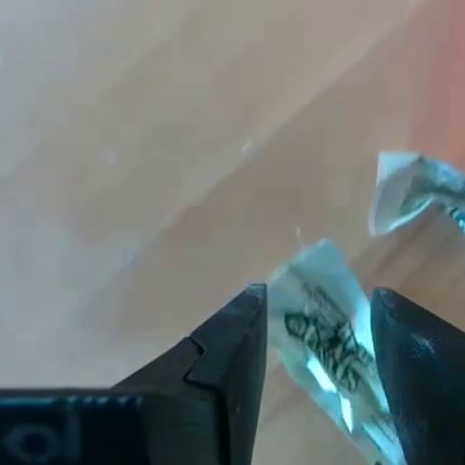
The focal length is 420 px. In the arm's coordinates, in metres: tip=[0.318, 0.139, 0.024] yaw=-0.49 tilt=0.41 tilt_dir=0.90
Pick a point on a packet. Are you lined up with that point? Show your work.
Packet: pixel (320, 332)
Spot straight below the gripper: (315, 302)
Offset right in the image ≈ 0.002 m
Offset up in the image ≈ -0.009 m
Image right, in the arm's axes = (cos(yaw), sin(yaw)) = (cos(-0.49), sin(-0.49)) = (0.882, -0.471)
Image up, in the arm's axes = (-sin(yaw), cos(yaw)) = (0.471, 0.882)
Move = offset right · image right + offset up · image up = 0.002 · (0.882, -0.471) + (-0.009) · (0.471, 0.882) = (-0.002, -0.009) m
Goal = tip + move = (0.318, 0.139) + (-0.002, -0.009) = (0.316, 0.130) m
Length of the move = √((-0.002)² + (-0.009)²) = 0.009 m
Lined up (within 0.02 m)? 0.009 < 0.02, so yes
